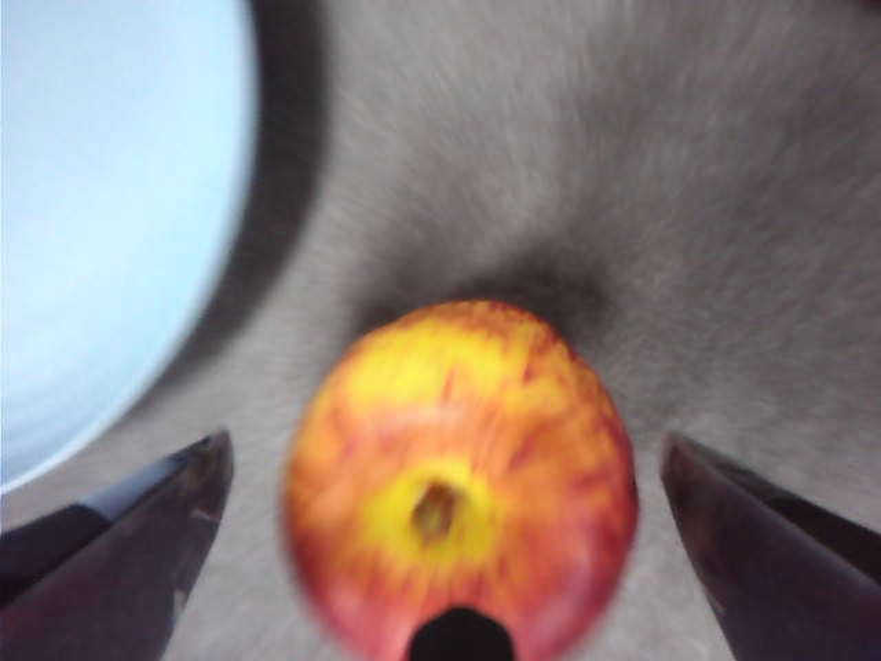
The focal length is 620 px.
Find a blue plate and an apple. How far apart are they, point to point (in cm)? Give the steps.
Blue plate: at (98, 207), depth ≈ 17.0 cm
Apple: at (460, 468), depth ≈ 10.6 cm
Difference across the image ≈ 11.3 cm
Depth difference = 17.0 − 10.6 = 6.4 cm
Distance = √(difference across the image² + depth difference²) = √(11.3² + 6.4²) = 13.0 cm
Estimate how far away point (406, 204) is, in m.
0.169
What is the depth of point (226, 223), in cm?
15.6
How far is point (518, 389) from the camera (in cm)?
11.0
